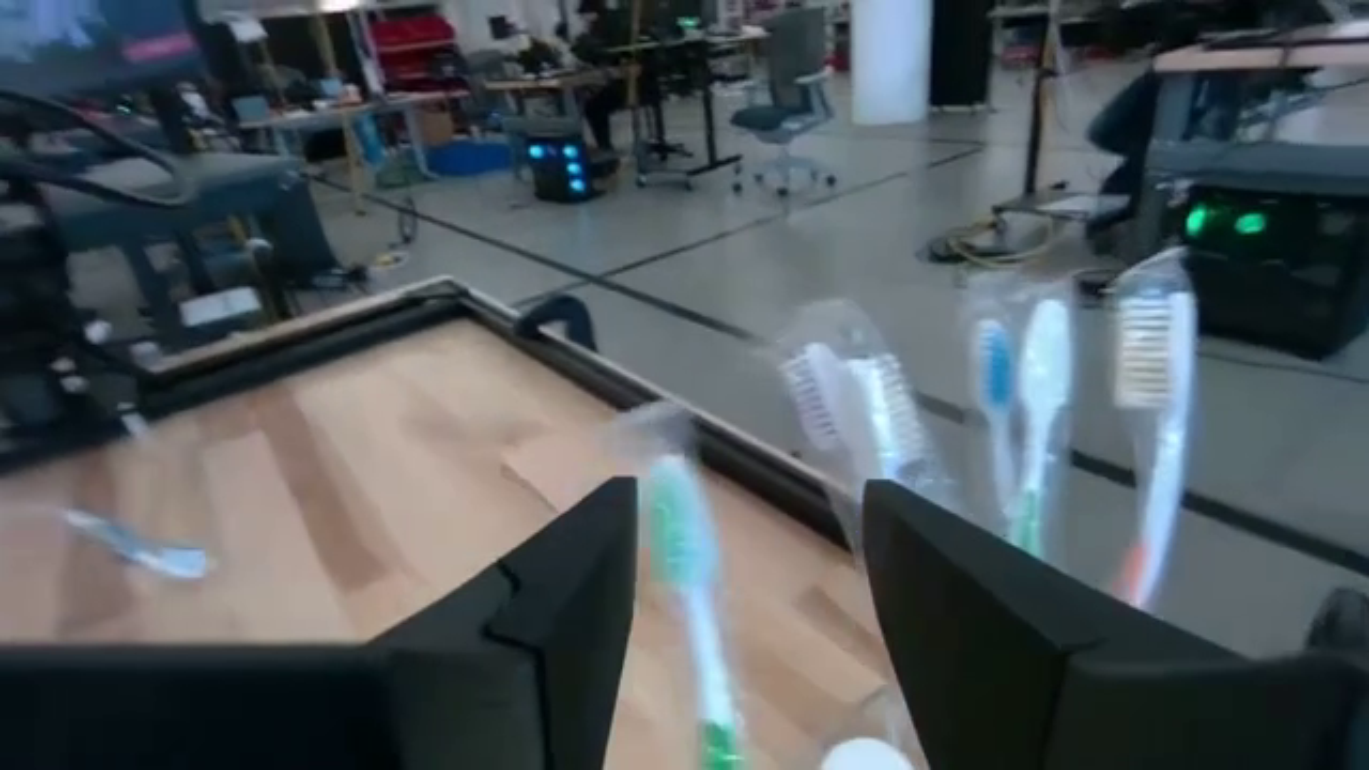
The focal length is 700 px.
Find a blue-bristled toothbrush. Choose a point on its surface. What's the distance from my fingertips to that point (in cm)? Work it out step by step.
Where the fingertips would meet: pixel (752, 505), depth ≈ 10.9 cm
Blue-bristled toothbrush: pixel (991, 343), depth ≈ 22.3 cm
Ahead = object depth - fingertip depth = 22.3 - 10.9 = 11.4 cm
Right of the fingertips ≈ 8.8 cm
Down from the fingertips ≈ -3.3 cm
Total distance = √(ahead² + right² + down²) = √(11.4² + 8.8² + (-3.3)²) = 14.8 cm
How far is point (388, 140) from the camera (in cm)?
560.9
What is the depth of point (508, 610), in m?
0.064
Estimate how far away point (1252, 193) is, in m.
2.118
